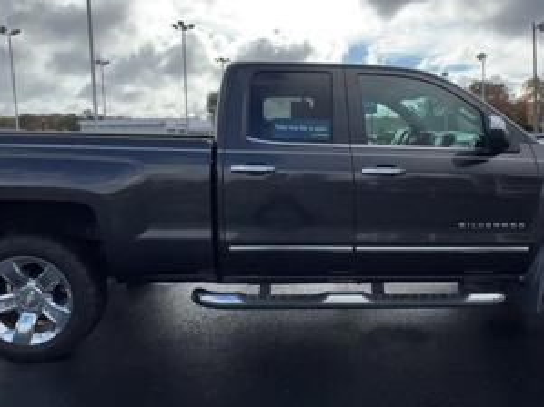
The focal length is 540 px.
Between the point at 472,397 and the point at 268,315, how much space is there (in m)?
2.00

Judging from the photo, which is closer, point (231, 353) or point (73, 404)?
point (73, 404)

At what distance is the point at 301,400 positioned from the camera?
3.32 metres

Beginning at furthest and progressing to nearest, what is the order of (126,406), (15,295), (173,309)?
(173,309) > (15,295) > (126,406)

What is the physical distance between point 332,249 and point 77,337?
1.91 meters

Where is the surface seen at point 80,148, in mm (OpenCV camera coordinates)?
(-1329, -393, 3828)

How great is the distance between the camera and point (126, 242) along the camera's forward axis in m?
3.80

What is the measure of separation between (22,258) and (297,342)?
2090mm

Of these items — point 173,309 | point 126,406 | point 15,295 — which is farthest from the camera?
point 173,309

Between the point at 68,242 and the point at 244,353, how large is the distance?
1.54m

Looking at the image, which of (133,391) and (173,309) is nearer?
(133,391)

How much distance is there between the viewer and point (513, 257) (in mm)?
3836

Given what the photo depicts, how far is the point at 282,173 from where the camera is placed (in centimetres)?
371

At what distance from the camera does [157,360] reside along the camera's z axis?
396 cm

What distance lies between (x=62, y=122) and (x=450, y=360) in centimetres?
8409

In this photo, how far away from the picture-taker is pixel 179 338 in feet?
14.3

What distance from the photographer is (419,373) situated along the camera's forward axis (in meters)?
3.63

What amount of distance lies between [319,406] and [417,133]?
6.53 ft

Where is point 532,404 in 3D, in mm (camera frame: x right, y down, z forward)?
(1559, 1201, 3177)

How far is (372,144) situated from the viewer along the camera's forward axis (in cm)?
379

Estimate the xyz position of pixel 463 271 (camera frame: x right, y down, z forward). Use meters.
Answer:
(1.41, 0.50, 3.90)

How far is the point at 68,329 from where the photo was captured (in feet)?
12.9
